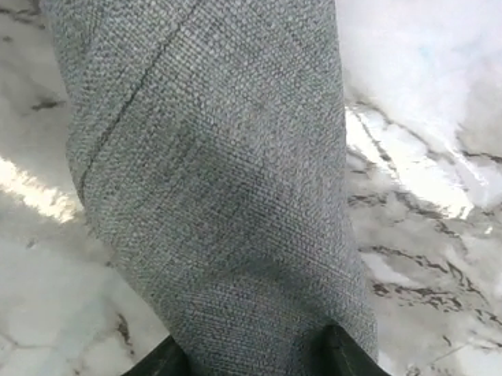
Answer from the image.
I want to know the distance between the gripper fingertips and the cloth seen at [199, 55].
7.7 centimeters
